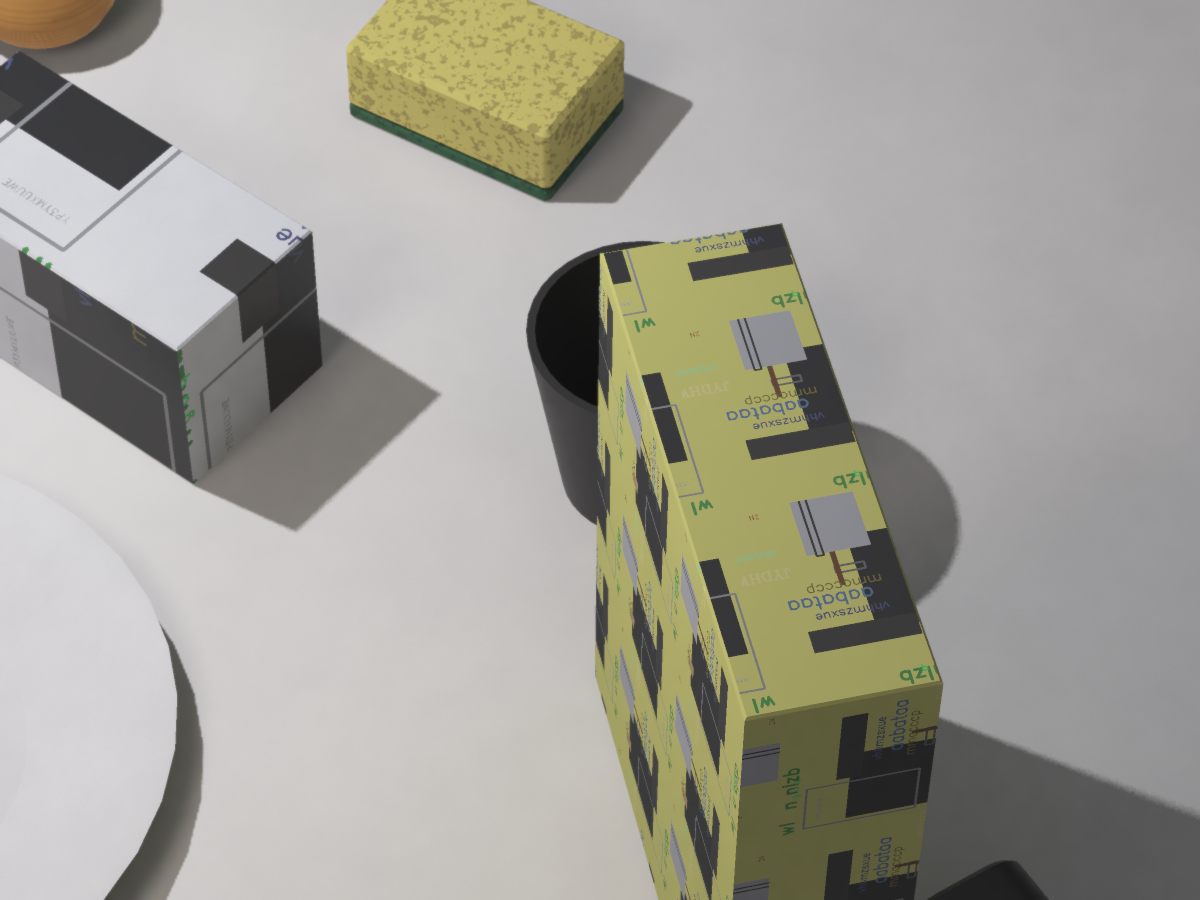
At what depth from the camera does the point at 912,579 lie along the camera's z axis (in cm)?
131.6

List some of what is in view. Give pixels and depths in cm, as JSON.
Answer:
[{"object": "sponge", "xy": [489, 85], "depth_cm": 140.9}]

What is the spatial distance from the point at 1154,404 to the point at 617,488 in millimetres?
277

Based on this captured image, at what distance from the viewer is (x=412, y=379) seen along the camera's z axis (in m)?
1.37

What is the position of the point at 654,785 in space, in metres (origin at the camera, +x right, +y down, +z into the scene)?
(0.017, 0.105, 1.199)

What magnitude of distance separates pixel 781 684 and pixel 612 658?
0.22m

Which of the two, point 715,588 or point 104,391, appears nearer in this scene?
point 715,588

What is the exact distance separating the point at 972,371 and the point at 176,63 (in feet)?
1.09

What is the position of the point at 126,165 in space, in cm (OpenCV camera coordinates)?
(-16.5, -9.9, 133.3)

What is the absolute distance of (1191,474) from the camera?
1345 millimetres

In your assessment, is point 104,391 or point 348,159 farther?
point 348,159

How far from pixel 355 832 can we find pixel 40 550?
15.2 centimetres

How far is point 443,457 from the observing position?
1.35 meters

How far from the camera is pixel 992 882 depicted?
1.19m

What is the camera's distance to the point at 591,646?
1.30m

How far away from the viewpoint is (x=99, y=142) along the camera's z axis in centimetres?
133.9

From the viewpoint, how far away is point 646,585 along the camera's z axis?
1.14 metres

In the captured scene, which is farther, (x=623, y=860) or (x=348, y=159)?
(x=348, y=159)
